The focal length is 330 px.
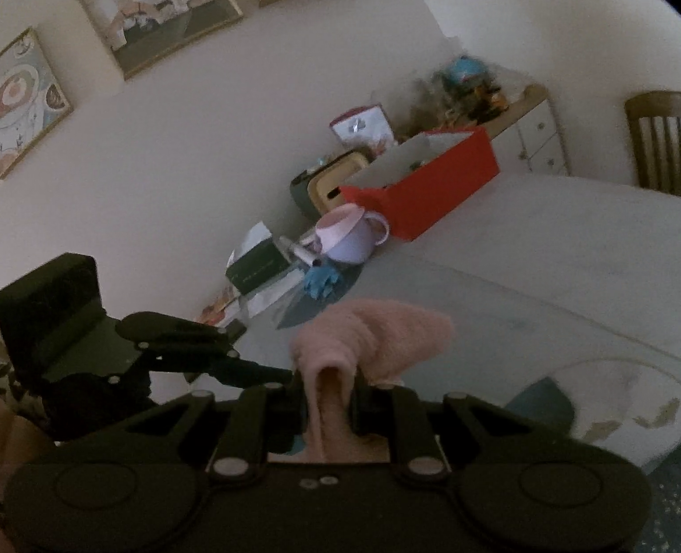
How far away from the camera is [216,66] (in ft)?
2.41

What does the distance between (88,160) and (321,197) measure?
63.9 centimetres

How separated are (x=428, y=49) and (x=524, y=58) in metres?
0.36

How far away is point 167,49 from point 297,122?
1.463 ft

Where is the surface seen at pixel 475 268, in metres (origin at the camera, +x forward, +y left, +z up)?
(0.436, -0.188, 0.013)

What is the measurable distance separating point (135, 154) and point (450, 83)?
41.29 inches

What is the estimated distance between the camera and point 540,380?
25.9 cm

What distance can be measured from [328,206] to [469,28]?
0.94 meters

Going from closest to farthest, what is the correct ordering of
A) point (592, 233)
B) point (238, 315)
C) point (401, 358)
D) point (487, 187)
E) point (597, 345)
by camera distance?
point (401, 358)
point (597, 345)
point (592, 233)
point (487, 187)
point (238, 315)

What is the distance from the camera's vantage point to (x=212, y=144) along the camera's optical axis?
0.79m

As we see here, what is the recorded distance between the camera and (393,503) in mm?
45

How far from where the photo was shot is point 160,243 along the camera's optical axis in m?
0.79

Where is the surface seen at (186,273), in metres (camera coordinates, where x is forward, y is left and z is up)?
(0.837, 0.420, 0.013)

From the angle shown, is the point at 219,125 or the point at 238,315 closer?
the point at 238,315

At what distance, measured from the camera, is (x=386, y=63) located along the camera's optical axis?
938 mm

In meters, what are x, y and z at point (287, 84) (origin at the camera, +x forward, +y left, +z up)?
(0.834, 0.148, 0.556)

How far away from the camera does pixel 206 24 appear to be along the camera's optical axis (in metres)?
0.67

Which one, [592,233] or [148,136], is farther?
[148,136]

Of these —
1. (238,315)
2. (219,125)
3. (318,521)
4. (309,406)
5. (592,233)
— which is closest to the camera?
(318,521)

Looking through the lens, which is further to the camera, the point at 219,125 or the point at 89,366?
the point at 219,125

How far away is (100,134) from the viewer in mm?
644

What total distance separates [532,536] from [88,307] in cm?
25.5

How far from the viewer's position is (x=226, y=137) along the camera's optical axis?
80.4cm
